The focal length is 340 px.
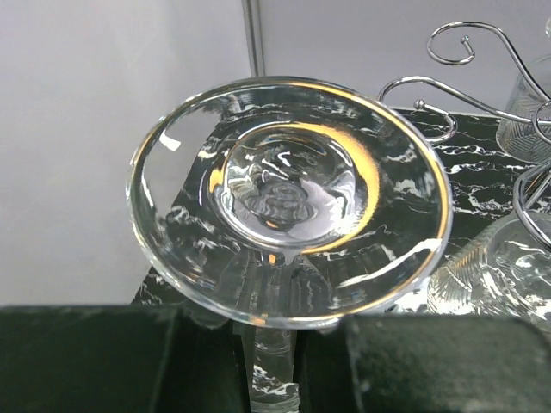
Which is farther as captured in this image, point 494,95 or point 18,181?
point 494,95

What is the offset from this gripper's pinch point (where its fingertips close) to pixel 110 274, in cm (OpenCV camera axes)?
(-21.6, 6.6, 28.8)

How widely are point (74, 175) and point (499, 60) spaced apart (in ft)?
2.675

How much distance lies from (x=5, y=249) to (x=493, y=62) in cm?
88.1

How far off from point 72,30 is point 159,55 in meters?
0.151

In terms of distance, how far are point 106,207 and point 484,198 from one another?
1.941 ft

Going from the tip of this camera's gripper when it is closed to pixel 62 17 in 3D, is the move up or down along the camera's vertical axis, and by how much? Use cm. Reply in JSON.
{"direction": "up", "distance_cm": 19.8}

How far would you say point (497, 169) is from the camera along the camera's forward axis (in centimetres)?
61.7

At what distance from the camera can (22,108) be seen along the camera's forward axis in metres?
0.285

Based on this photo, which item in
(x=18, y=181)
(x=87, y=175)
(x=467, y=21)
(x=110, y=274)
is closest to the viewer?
(x=18, y=181)

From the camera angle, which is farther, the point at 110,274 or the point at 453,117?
the point at 453,117

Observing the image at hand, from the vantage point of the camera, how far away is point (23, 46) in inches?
10.95

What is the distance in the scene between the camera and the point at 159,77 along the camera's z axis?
0.472 meters

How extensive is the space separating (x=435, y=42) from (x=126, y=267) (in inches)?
28.91

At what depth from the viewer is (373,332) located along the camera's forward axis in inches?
1.48

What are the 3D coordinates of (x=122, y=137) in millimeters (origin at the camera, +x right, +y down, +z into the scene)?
(-192, -90, 415)

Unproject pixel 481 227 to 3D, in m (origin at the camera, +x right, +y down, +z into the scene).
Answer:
(0.331, 0.029, 0.537)

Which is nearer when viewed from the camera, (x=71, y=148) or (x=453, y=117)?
(x=71, y=148)

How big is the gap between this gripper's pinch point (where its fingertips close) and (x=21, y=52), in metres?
0.288

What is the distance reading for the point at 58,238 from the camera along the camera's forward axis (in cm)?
34.5

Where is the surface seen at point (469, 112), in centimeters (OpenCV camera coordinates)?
(42.6, -21.5, 73.4)

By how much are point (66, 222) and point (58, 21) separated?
7.59 inches

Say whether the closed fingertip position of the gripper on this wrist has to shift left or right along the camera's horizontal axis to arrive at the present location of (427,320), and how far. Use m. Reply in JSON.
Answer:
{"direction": "right", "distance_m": 0.017}

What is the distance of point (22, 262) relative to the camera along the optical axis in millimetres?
309

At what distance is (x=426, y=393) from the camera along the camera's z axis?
0.029m

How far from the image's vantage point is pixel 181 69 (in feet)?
1.715

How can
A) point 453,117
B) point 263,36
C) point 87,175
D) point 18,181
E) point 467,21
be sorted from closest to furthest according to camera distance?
point 18,181 → point 87,175 → point 467,21 → point 453,117 → point 263,36
